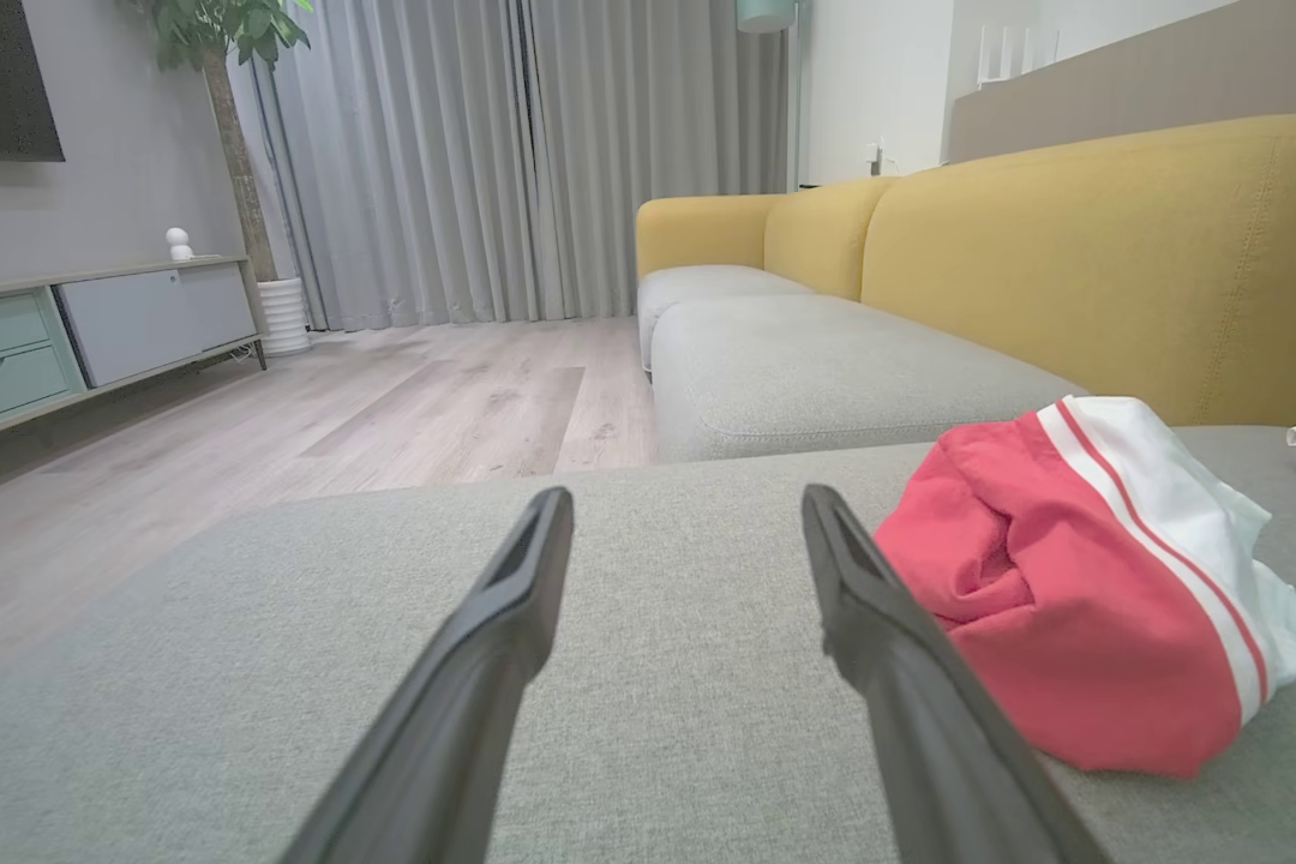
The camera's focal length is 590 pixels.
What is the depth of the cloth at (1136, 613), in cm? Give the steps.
Physical size: about 15.8 cm
Endpoints: (957, 428), (1243, 724)
Size in pixels = sqrt((1243 - 957)^2 + (724 - 428)^2) = 412 px
Depth = focal length * physical size / size in pixels = 590 * 15.8 / 412 = 22.6 cm
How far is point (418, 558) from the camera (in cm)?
35.3
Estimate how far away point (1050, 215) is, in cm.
88.9
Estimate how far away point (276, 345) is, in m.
2.807
